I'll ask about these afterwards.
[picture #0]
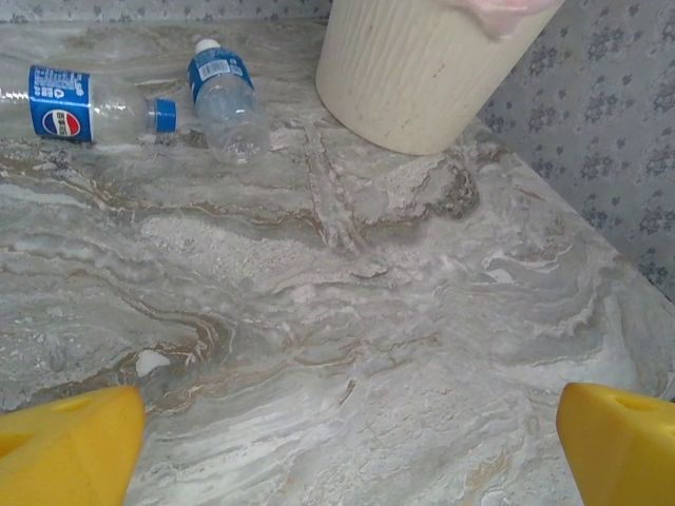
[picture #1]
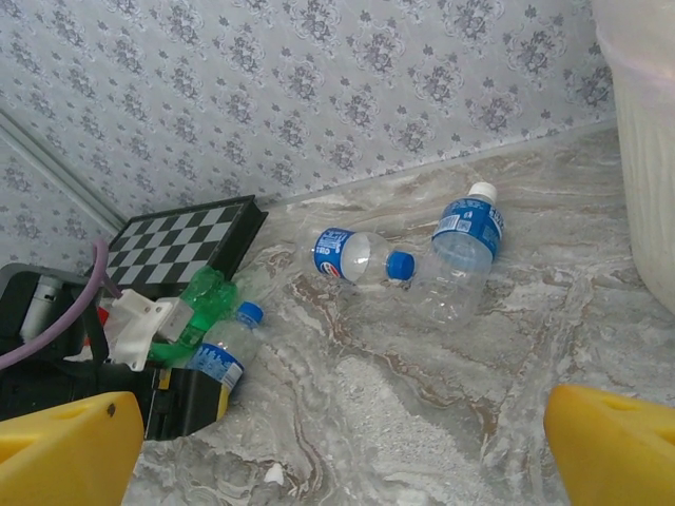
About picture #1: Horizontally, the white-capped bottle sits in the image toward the right.
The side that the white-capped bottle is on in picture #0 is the left.
